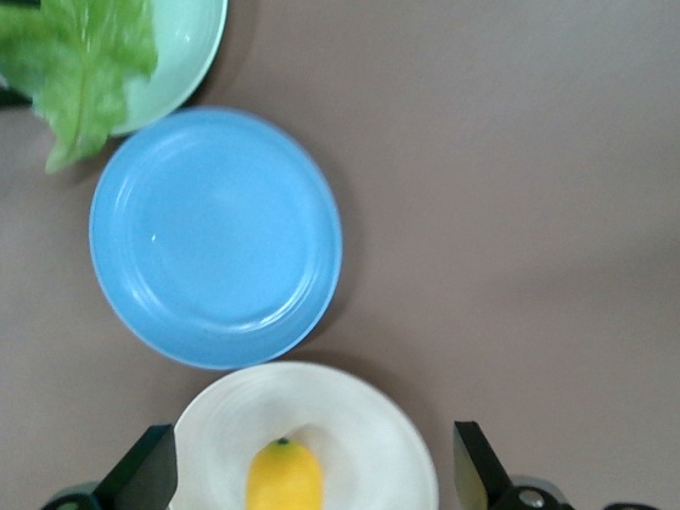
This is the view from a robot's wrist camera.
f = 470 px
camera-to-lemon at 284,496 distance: 34.5 cm
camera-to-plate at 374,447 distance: 38.3 cm
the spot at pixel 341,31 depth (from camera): 34.4 cm
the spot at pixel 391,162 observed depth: 35.5 cm
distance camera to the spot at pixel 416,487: 36.9 cm
